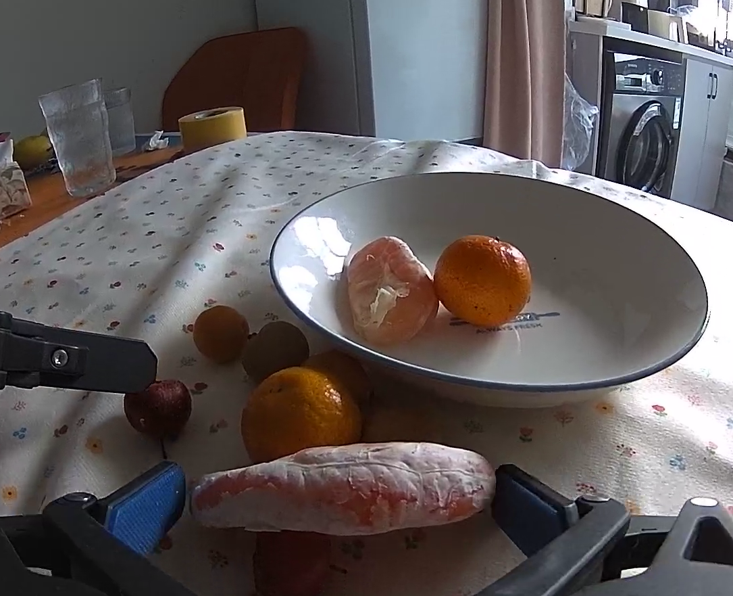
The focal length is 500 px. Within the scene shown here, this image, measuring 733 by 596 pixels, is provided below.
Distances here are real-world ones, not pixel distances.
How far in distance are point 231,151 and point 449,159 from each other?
24.1 centimetres

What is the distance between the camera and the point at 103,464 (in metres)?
0.164

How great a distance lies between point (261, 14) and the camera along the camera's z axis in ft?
4.014

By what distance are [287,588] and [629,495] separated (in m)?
0.117

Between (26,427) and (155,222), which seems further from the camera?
(155,222)

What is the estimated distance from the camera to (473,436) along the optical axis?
17.7 centimetres

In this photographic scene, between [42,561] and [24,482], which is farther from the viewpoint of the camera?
[24,482]

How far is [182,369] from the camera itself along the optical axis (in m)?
0.218

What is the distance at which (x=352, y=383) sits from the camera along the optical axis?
0.556 feet

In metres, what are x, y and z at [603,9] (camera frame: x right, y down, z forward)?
(0.815, -1.002, 1.379)

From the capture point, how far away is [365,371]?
190 mm

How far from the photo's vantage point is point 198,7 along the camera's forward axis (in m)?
1.169

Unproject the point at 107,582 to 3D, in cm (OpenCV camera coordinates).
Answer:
(-3.7, 4.0, 5.7)

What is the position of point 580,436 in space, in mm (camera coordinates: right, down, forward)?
(82, 50, 173)

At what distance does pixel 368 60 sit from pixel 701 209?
201.7cm

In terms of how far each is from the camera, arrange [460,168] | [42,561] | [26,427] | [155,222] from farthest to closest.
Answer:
[460,168] → [155,222] → [26,427] → [42,561]

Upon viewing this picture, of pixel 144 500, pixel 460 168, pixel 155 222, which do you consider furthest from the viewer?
pixel 460 168

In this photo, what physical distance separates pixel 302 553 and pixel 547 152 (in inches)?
51.30

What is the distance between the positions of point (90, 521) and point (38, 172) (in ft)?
2.552

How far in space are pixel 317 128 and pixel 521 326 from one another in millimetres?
1043

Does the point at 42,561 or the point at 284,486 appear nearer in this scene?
the point at 42,561

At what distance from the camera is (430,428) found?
18.0 centimetres

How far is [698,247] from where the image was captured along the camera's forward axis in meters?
0.312
